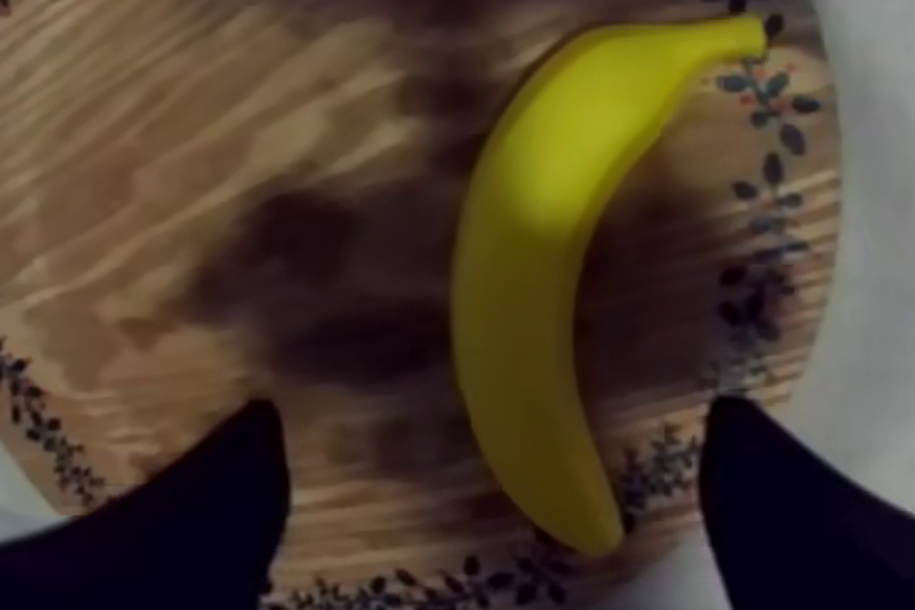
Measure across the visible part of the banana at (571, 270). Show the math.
Physical span ≈ 12.3 cm
Edge pixels: (507, 492), (643, 25)
Apparent span = √((643 − 507)² + (492 − 25)²) = 486 px
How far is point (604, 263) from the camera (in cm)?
20.7
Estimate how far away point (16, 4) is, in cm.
20.3
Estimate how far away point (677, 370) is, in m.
0.208
